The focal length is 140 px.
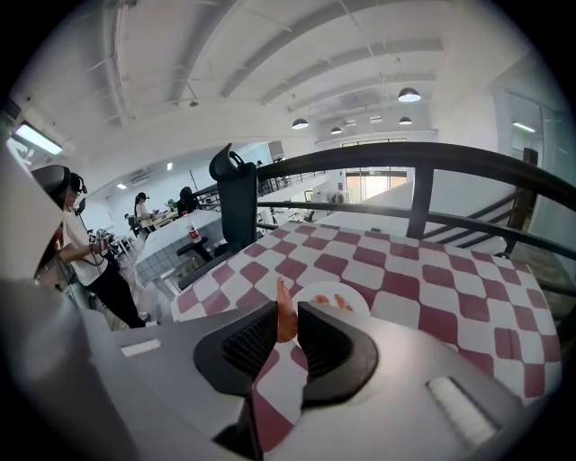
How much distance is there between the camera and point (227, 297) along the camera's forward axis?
1.019ft

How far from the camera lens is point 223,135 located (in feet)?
10.578

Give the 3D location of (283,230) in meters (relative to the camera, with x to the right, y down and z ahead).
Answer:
(-0.023, -0.012, 0.580)

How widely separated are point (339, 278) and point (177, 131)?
4.560 m

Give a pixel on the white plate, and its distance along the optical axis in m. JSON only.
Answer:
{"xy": [334, 287], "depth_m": 0.267}

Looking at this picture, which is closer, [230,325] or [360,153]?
[230,325]

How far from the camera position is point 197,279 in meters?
0.390

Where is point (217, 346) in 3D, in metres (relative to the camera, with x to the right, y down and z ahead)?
(-0.032, 0.050, 0.046)

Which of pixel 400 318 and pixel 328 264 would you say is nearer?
pixel 400 318

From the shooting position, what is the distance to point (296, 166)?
0.567 metres

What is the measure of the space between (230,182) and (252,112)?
15.362ft

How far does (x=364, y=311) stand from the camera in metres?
0.204

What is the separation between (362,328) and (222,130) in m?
4.769

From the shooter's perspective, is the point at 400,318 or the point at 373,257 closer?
the point at 400,318

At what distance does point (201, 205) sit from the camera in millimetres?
2066

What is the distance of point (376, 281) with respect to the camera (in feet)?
0.857

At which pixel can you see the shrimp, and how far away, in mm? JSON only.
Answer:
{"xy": [286, 314], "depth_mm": 100}

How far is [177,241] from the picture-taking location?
80.0 centimetres

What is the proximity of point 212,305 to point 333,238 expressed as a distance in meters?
0.414
